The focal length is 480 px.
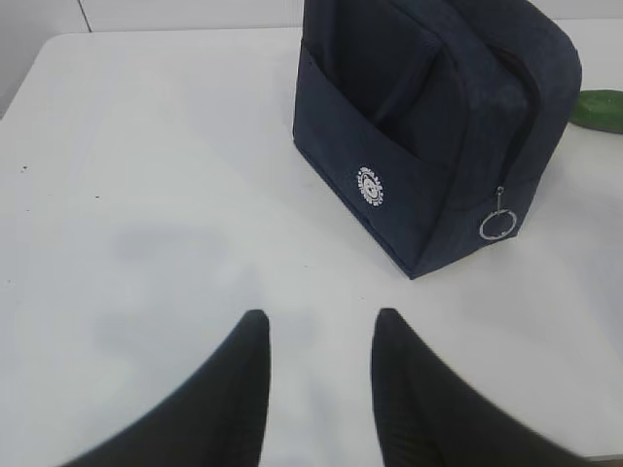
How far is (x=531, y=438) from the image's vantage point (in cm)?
6.9

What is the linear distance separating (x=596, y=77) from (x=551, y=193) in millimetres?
230

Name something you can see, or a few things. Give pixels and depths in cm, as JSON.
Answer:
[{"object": "bag", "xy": [428, 127], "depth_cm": 31.2}, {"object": "round white logo", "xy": [370, 188], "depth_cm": 38.9}]

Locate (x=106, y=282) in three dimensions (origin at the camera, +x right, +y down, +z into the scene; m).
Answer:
(-0.170, 0.054, 0.399)

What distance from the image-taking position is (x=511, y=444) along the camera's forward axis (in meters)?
0.066

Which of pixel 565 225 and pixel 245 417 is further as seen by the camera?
pixel 565 225

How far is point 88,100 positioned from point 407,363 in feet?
1.862

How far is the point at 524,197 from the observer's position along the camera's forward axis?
14.53 inches

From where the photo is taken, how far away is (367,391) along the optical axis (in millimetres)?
340

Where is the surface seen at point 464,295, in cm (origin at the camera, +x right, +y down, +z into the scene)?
(12.5, 6.3, 39.2)

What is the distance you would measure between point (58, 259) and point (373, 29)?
12.52 inches

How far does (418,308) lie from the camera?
15.12 inches

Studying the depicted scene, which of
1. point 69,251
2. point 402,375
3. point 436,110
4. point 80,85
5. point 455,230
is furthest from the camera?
point 80,85

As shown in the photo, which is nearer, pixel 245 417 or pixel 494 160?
pixel 245 417

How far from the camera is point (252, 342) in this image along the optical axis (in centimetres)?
9.9

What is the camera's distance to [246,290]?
0.394 metres

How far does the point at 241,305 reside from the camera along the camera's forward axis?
384 mm

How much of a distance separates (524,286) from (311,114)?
0.234m
